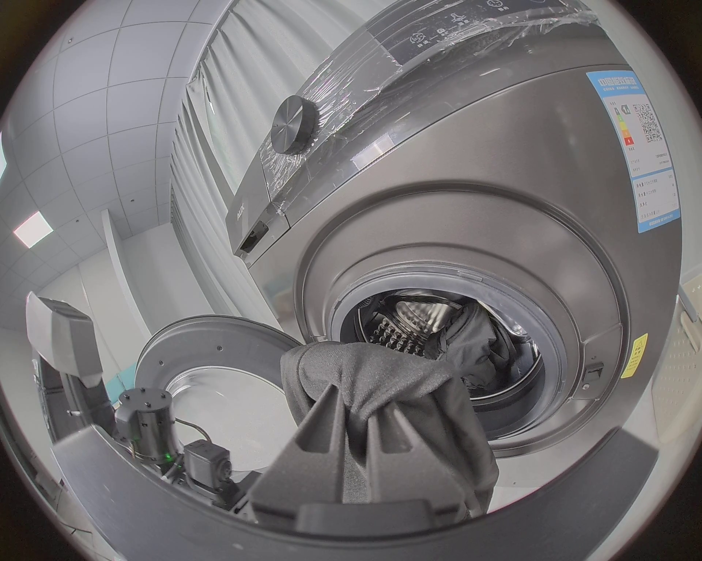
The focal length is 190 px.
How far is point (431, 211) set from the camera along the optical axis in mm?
139

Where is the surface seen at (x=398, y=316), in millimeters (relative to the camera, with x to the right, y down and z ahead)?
(146, 117, 580)

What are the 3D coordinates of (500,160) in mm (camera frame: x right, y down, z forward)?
(95, -76, 89)

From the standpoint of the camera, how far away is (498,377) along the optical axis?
29.3 centimetres

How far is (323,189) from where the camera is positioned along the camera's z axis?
0.573ft

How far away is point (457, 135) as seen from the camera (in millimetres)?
96

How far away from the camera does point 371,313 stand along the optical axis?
0.549 metres

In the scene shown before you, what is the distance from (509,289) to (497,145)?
10.7cm

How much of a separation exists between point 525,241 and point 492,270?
3.5 centimetres

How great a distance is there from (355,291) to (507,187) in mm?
175

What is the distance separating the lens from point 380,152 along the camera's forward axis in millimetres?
129

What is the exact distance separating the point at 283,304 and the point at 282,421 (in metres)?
0.226

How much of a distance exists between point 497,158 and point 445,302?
0.419 metres

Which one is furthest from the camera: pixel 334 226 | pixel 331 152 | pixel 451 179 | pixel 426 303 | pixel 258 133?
pixel 258 133

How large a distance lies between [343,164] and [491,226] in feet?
0.428

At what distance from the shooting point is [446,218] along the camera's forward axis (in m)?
0.136

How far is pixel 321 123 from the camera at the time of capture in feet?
0.447

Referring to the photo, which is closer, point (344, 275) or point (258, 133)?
point (344, 275)

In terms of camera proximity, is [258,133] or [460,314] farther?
[258,133]

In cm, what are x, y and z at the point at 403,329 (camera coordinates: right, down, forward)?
(15.6, 15.3, 56.1)

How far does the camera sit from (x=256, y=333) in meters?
0.293

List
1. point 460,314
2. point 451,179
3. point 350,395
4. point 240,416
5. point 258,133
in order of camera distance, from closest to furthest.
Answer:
point 350,395
point 451,179
point 240,416
point 460,314
point 258,133

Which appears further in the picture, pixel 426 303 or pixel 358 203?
pixel 426 303
